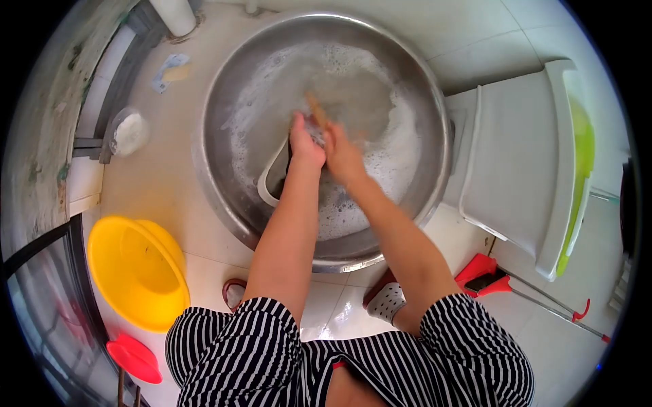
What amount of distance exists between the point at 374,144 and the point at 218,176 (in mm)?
353

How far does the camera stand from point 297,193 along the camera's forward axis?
1.103 feet

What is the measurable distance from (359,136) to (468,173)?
0.899ft

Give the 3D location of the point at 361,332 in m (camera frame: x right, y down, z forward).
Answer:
(0.156, 0.428, 0.626)

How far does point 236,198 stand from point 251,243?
0.321ft

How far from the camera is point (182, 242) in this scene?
45.0 centimetres

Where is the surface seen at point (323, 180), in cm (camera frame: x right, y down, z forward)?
(1.5, -6.8, 47.7)

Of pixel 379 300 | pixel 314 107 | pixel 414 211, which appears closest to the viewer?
pixel 314 107

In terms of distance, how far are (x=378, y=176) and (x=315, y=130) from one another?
0.188 metres

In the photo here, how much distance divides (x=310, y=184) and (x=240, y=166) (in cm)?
17.2

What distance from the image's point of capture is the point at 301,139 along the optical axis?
0.379 meters

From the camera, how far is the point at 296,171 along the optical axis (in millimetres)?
358

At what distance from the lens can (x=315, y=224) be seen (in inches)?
13.35

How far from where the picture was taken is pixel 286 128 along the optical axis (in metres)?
0.422

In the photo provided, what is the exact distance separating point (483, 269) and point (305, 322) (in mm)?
798

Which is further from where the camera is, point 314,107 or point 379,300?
point 379,300

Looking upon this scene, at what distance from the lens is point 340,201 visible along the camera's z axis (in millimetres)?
487

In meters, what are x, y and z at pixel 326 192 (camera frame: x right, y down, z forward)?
(0.022, -0.041, 0.480)

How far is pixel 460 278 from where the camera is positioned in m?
0.716

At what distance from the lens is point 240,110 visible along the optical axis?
1.281 feet

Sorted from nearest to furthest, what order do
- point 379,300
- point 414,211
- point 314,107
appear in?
point 314,107, point 414,211, point 379,300
